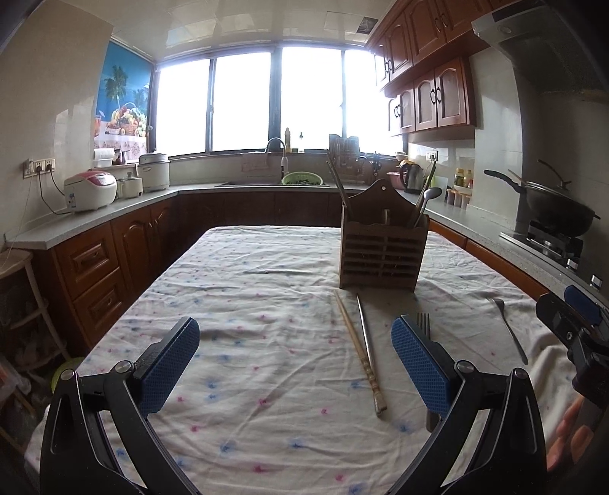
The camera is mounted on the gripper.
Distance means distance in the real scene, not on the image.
- What is the Euclidean distance between the spot at pixel 182,391 and the spot at pixel 381,96? Round it. Tell me briefly.
- Close to 2.41 m.
- Camera-to-spot at pixel 165,366 range? Round it. Tell me briefly.
- About 0.07 m.
- From the camera's viewpoint, is the spot at pixel 354,253 closer in than the spot at pixel 381,111?
- yes
- need distance the spot at pixel 332,152 to the spot at pixel 165,366
Round it. Tell me briefly.
- approx 1.93 m
